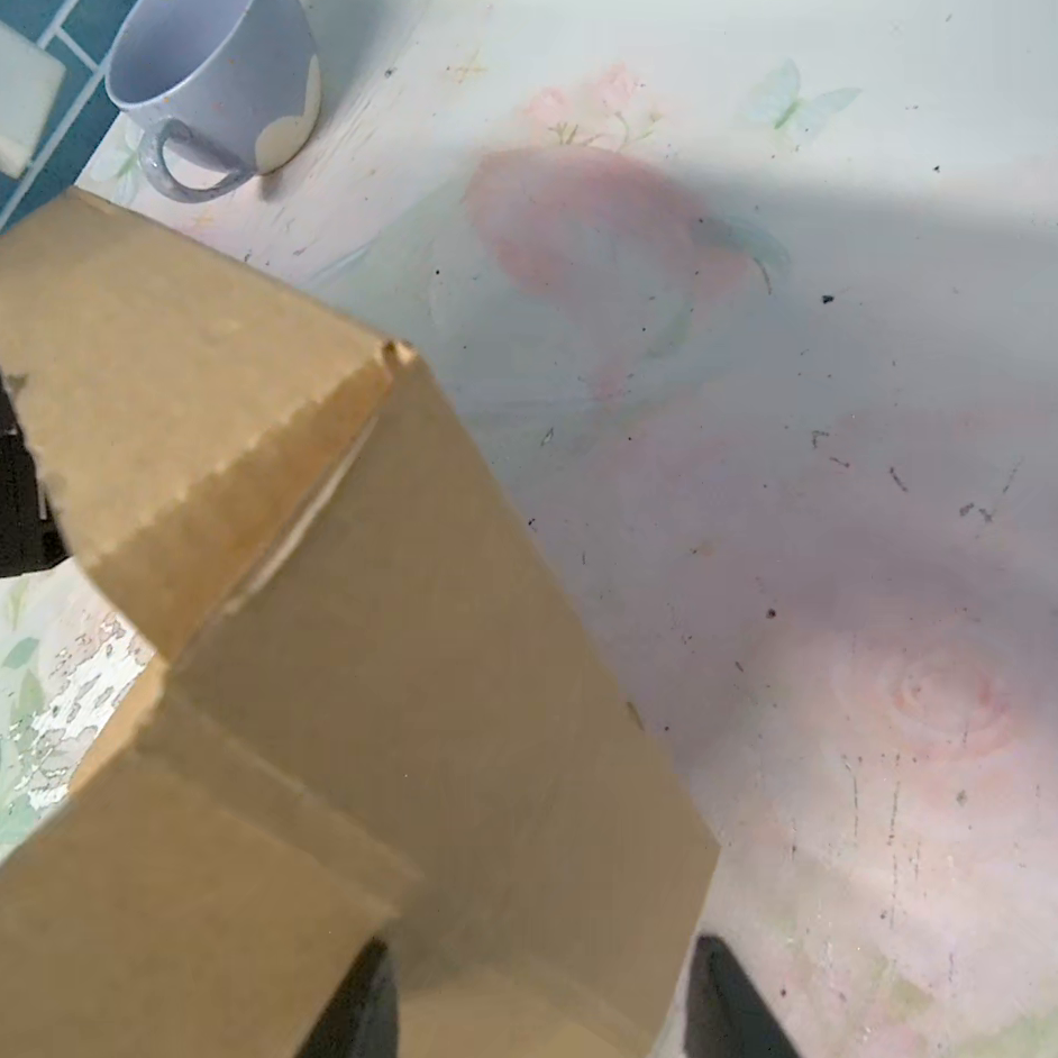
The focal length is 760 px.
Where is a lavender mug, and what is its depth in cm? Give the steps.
Position in the image: (213, 62)
Opposite edges: (120, 111), (308, 22)
Size in the image = sqrt((308 - 120)**2 + (111 - 22)**2) = 208 px
Real size ~ 11.5 cm
Depth = focal length * real size / size in the image = 760 * 11.5 / 208 = 42.0 cm
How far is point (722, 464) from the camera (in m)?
0.289
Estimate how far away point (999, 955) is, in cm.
20.8
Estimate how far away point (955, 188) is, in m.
0.287
